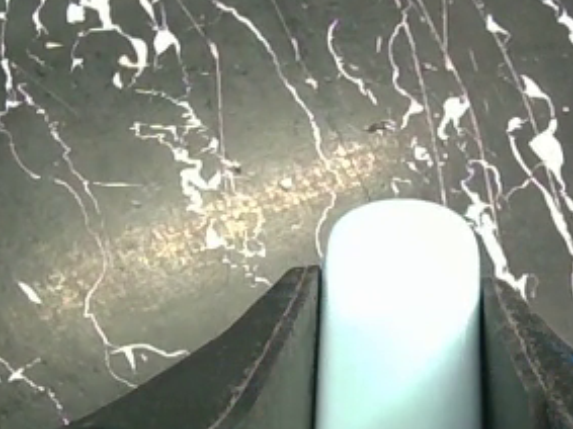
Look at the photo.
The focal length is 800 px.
### Is point (393, 342) at a shallower depth than point (25, 294)? Write 1 for yes and 0 for no.
1

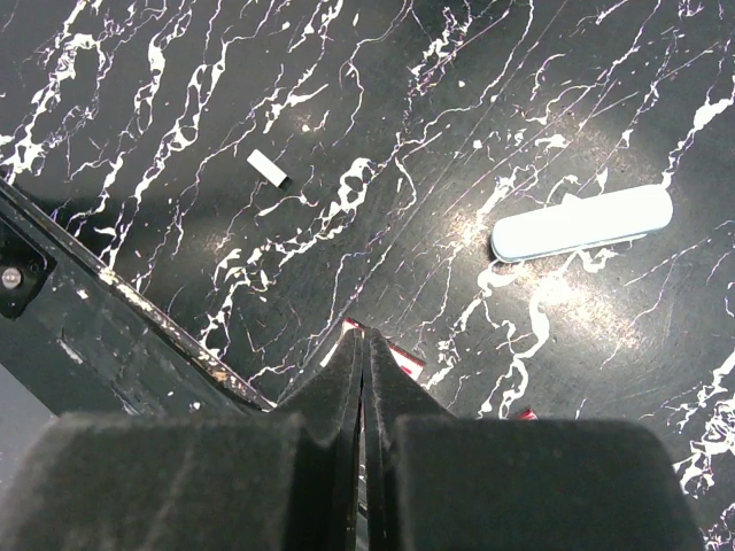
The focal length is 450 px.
### Is point (618, 179) at a shallower depth than point (76, 475)? Write 1 for yes and 0 for no.
0

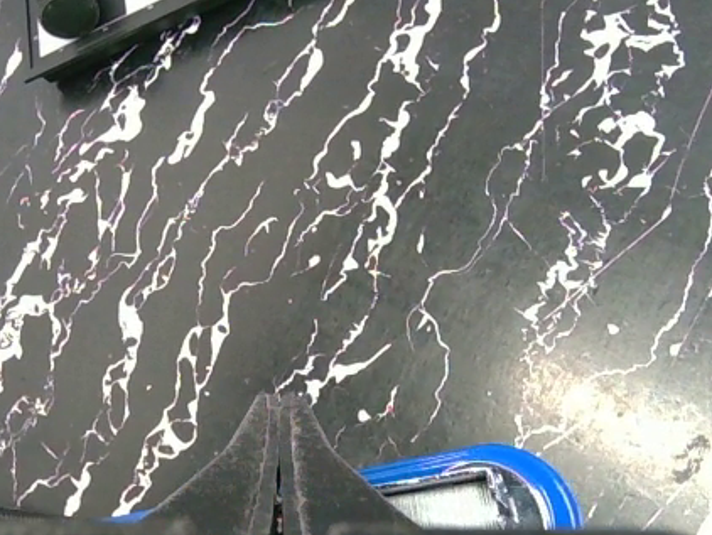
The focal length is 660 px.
### Is point (43, 53) at a shallower depth than point (613, 314)? Write 1 for yes and 0 for no.
0

